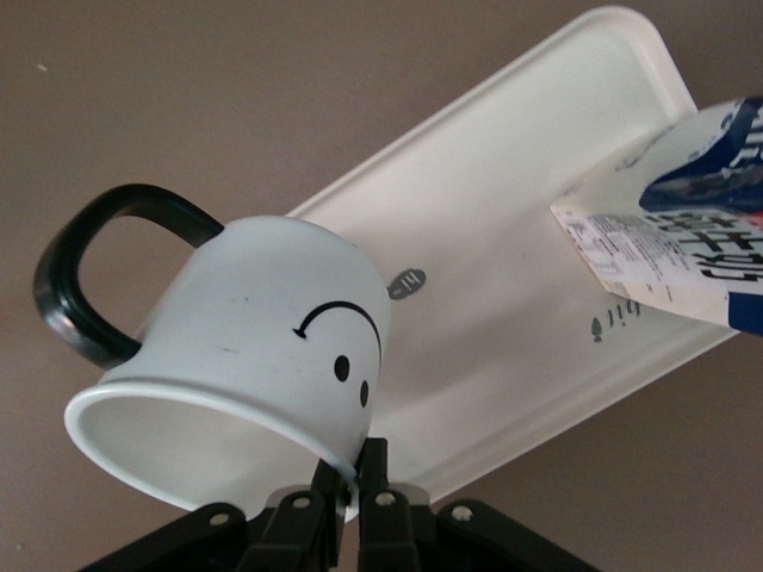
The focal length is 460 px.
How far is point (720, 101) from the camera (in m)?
0.281
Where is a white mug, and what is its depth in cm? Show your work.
Position in the image: (247, 378)
Edge pixels: (49, 323), (374, 388)
Span in pixels = sqrt((374 - 49)^2 + (388 - 323)^2) = 331 px
Real span ≈ 9.2 cm
Depth = focal length * real span / span in pixels = 460 * 9.2 / 331 = 12.8 cm
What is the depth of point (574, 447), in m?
0.325
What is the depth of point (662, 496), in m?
0.329
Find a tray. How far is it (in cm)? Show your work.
Position in the image: (513, 346)
Edge pixels: (443, 110), (607, 404)
Span in pixels = sqrt((607 - 443)^2 + (404 - 110)^2) = 337 px
Real span ≈ 22.5 cm
Depth = focal length * real span / span in pixels = 460 * 22.5 / 337 = 30.7 cm
